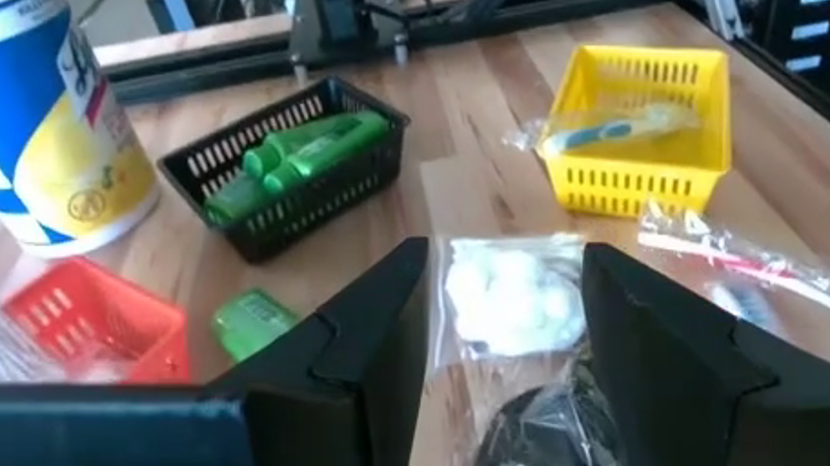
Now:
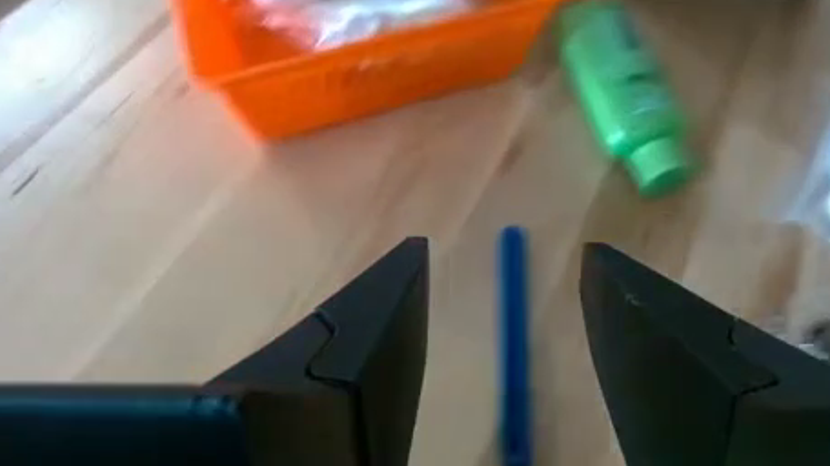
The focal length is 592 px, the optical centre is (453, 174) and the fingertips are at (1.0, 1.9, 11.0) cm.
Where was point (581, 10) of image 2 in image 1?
[224, 310]
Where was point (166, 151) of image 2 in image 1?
out of view
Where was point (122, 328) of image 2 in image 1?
out of view
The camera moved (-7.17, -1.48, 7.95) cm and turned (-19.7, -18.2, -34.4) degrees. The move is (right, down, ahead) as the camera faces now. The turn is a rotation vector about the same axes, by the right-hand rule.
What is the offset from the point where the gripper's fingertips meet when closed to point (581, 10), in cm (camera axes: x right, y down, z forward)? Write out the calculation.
Match in image 1: (224, 310)
Lens distortion: small
With the camera's turn undone = (224, 310) rotated by (19.7, 18.2, 34.4) degrees = (437, 21)
Disparity in x = 437 - 581 = -144 px
Pixels from centre = 437 - 453 = -16 px
Depth = (focal length · move right - pixels from centre · move ahead) / disparity = (592 · (-7.17) - (-16) · 7.95) / (-144) = (-4244.64 - (-127.2)) / (-144) = -4117.44 / (-144) = 28.6 cm
Right of the camera = (x - centre x) · depth / focal length = (581 - 453) · 28.6 / 592 = 6.2 cm
Down from the camera = (y - centre y) · depth / focal length = (10 - 174) · 28.6 / 592 = -7.9 cm
From the fingertips = (right, down, depth) - fingertips = (6.2, -7.9, 28.6) - (1.0, 1.9, 11.0) = (5.2, -9.8, 17.6) cm
Is that point where the fingertips would close? no
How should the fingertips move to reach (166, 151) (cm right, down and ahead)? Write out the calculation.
Match in image 1: out of view, so can't triangulate
Depth ≈ 25.0 cm
Right of the camera = (x - centre x) · depth / focal length = (166 - 453) · 25.0 / 592 = -12.1 cm
Down from the camera = (y - centre y) · depth / focal length = (151 - 174) · 25.0 / 592 = -1.0 cm
From the fingertips = (right, down, depth) - fingertips = (-12.1, -1.0, 25.0) - (1.0, 1.9, 11.0) = (-13.1, -2.9, 14.0) cm
Is that point where the fingertips would close? no
